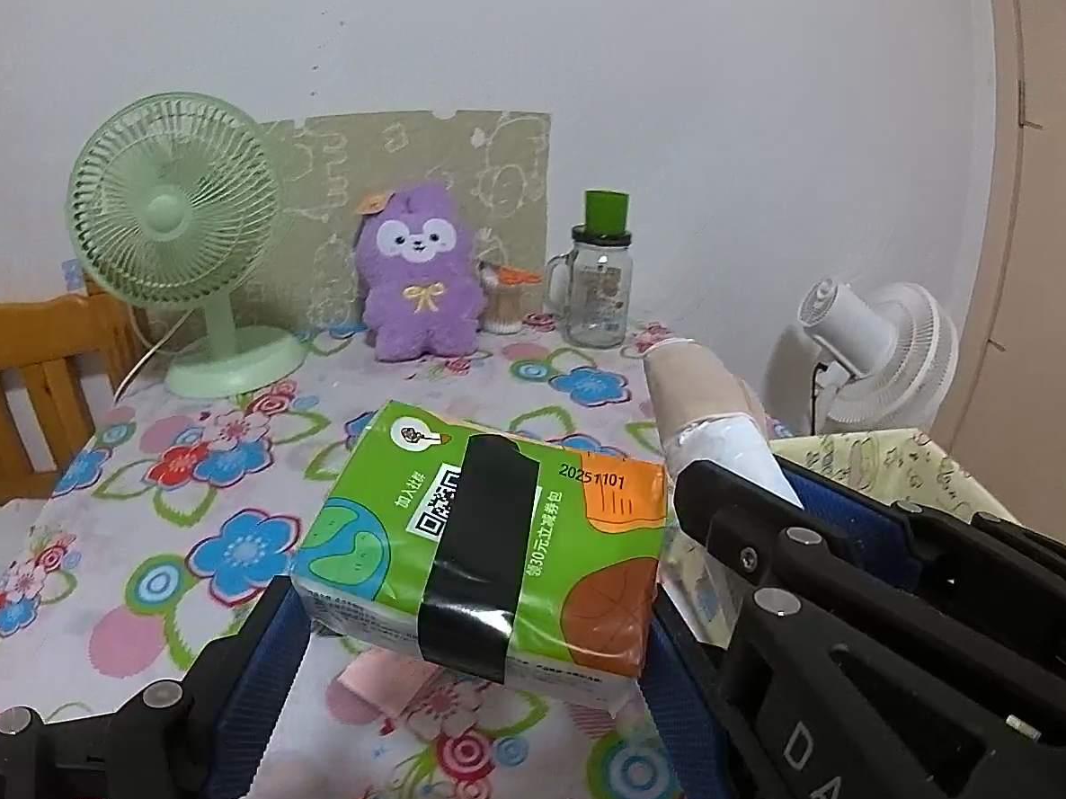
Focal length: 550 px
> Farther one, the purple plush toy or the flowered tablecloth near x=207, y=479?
purple plush toy
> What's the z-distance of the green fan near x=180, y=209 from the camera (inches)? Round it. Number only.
16
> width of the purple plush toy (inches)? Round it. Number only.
5
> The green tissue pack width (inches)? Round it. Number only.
3
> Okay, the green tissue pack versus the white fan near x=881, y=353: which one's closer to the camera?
green tissue pack
